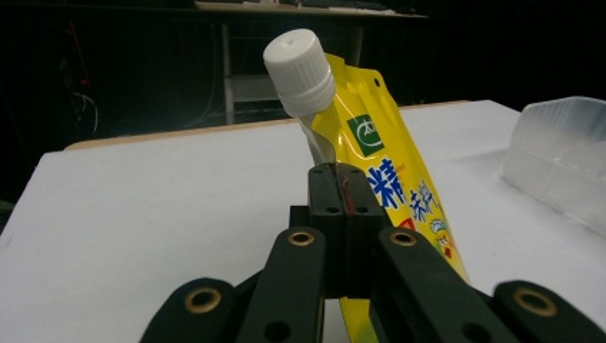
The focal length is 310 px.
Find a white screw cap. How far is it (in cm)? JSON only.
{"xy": [299, 69], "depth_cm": 11.9}
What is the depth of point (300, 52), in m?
0.115
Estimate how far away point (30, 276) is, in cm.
23.4
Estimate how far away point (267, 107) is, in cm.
181.0
